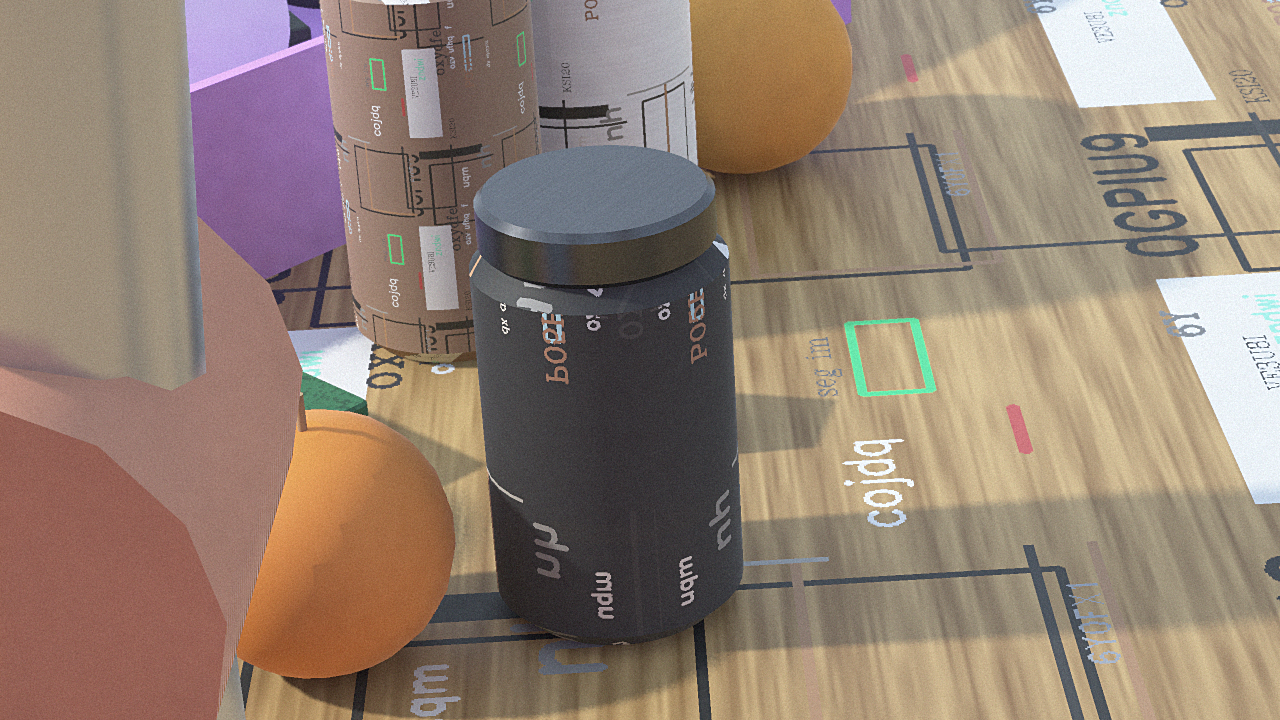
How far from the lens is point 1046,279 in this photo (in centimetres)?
93.6

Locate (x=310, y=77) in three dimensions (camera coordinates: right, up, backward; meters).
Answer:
(-0.112, 0.096, -0.963)

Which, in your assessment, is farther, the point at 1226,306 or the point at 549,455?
the point at 1226,306

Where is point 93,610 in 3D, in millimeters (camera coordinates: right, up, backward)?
(-101, -46, -523)

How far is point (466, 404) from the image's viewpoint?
2.880 ft

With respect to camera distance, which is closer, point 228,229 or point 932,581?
point 932,581

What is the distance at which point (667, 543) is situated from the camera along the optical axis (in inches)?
28.73

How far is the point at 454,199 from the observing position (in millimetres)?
874

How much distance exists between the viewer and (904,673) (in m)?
0.727

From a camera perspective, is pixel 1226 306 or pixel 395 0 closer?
pixel 395 0

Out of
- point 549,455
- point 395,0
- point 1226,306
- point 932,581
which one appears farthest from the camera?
point 1226,306

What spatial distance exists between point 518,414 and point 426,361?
192mm

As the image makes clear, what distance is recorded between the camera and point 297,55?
0.956 m

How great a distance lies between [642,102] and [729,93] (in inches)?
2.44

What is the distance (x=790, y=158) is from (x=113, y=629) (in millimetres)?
528

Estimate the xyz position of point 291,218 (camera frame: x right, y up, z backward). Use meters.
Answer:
(-0.120, 0.049, -0.974)

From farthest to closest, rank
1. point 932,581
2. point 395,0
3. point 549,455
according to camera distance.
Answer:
point 395,0
point 932,581
point 549,455

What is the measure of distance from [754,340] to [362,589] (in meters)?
0.236

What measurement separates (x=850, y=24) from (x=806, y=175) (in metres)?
0.162

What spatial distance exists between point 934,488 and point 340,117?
22.1 centimetres

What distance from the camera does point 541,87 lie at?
929 mm

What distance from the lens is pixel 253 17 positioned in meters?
1.023

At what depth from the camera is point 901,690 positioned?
720mm
